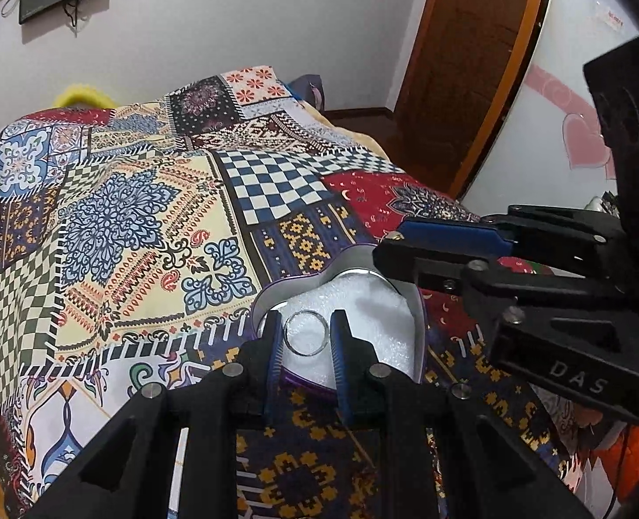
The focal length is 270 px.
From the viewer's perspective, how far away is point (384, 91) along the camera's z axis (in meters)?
1.769

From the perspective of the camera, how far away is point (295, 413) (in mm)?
136

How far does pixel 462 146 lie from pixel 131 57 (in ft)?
6.301

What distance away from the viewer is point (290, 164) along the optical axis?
10.74 inches

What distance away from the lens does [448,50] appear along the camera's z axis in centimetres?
122.5

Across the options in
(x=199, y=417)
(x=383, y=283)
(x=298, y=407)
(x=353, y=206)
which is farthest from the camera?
(x=353, y=206)

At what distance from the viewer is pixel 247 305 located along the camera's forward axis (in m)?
0.176

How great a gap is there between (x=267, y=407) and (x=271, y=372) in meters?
0.013

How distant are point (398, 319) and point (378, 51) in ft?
6.436

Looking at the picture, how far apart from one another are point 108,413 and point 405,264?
17.7 centimetres

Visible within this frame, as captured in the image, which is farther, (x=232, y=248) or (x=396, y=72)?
(x=396, y=72)

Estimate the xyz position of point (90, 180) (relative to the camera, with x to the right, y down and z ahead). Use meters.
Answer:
(-0.316, -0.107, 0.263)

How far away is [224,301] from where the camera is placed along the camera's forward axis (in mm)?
175

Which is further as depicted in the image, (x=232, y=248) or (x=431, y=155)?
(x=431, y=155)

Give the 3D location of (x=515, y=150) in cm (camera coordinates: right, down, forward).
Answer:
(78.5, -42.2, 80.3)

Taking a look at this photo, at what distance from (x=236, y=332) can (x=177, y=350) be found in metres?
0.041

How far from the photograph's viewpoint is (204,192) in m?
0.216

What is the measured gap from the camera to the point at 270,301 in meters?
0.150

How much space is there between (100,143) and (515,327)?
51.5cm

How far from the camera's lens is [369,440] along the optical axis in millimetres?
127

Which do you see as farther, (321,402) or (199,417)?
(321,402)

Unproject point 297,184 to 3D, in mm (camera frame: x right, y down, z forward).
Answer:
(-21, -72, 253)

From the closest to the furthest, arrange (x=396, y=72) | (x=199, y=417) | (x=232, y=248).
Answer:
(x=199, y=417), (x=232, y=248), (x=396, y=72)
